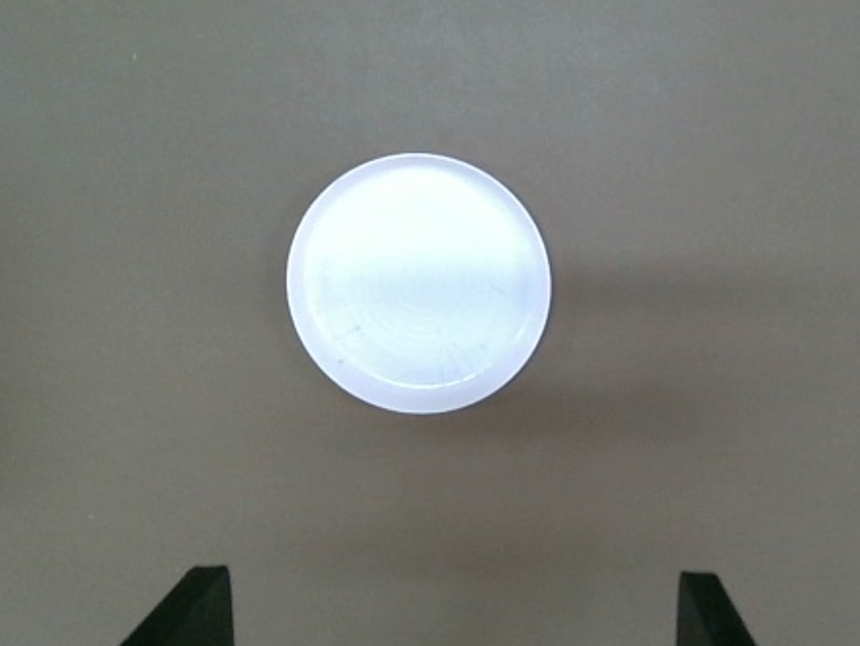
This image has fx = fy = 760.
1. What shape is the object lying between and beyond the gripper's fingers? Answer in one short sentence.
It is round.
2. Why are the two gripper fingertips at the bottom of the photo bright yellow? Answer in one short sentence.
They aren't yellow; the two fingertips are black.
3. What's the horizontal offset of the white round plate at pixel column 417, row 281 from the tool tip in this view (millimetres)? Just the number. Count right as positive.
-53
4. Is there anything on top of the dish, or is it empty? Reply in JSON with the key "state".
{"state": "empty"}
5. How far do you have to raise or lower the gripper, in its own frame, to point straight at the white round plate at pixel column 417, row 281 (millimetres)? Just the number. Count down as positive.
-38
